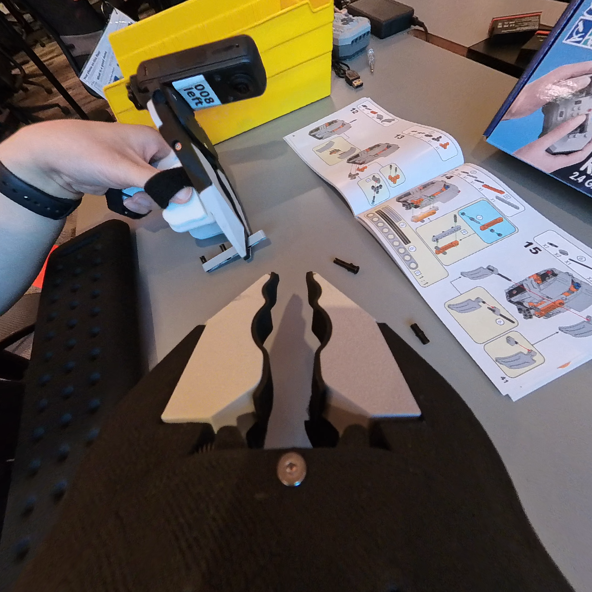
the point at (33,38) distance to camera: 3459 mm
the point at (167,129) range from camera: 199 mm
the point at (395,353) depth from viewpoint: 82 mm
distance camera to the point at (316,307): 105 mm
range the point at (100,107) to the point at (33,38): 2754 mm
